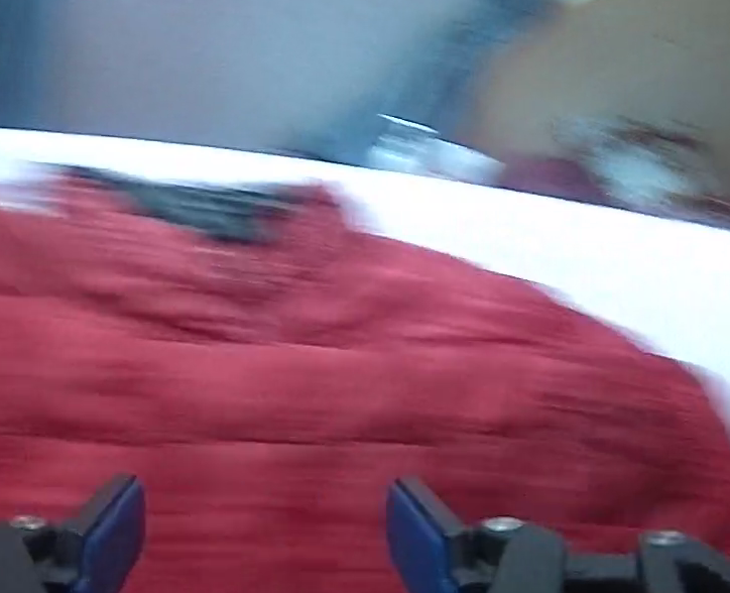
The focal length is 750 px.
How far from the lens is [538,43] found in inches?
58.39

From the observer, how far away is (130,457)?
243 mm

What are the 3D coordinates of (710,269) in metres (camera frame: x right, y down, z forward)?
(0.322, -0.026, 0.649)

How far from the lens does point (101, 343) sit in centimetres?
28.6

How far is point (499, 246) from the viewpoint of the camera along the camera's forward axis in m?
0.545

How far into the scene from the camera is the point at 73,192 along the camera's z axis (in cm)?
38.0

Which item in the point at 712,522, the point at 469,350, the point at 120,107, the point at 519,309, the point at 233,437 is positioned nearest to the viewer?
the point at 233,437

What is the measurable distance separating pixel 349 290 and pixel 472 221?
20.9cm

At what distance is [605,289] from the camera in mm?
539

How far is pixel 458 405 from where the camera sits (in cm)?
32.2

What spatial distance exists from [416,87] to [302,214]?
3.683 feet

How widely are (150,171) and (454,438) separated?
0.975ft

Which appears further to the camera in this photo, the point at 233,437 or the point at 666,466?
the point at 666,466

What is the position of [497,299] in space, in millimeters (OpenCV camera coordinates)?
(77, 1, 432)

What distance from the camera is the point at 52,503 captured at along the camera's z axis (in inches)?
8.35

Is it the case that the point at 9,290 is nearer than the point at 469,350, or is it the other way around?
the point at 9,290

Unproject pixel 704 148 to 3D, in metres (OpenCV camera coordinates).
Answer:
(0.871, -0.374, 1.760)

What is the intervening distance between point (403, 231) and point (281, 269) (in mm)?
137

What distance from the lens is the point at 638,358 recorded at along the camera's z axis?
1.368 feet

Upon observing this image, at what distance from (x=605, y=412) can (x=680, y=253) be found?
0.362 m

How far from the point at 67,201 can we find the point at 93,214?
1.7 cm

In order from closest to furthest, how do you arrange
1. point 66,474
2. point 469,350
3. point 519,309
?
1. point 66,474
2. point 469,350
3. point 519,309
